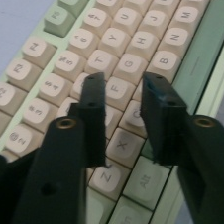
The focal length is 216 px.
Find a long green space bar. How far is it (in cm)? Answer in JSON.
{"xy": [203, 50], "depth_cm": 13.0}
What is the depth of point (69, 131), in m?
0.074
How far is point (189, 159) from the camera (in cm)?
7.6
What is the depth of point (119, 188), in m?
0.111
